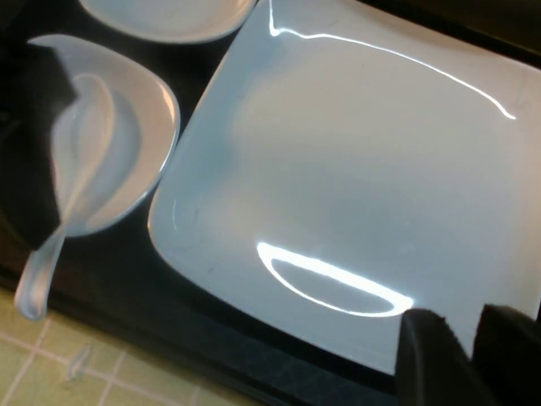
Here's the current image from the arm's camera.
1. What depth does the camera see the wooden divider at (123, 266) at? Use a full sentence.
I can't answer that: there isn't a wooden divider in the photo.
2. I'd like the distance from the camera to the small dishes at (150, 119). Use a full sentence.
The z-distance from the camera to the small dishes at (150, 119) is 34.0 centimeters.
